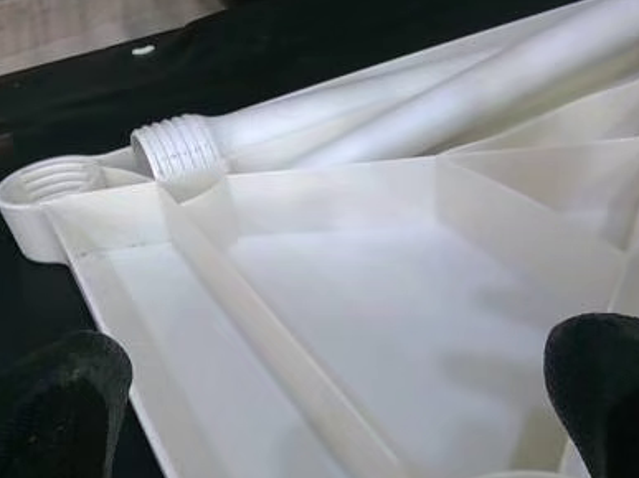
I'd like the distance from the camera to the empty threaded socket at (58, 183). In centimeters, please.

Approx. 33.5 cm

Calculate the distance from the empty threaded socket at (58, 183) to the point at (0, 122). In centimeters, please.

Approx. 21.0 cm

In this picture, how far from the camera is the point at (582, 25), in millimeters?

Approx. 366 mm

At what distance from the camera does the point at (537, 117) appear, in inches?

Approx. 13.8 in

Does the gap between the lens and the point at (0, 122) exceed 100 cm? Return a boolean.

False

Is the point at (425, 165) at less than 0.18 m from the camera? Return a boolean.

False

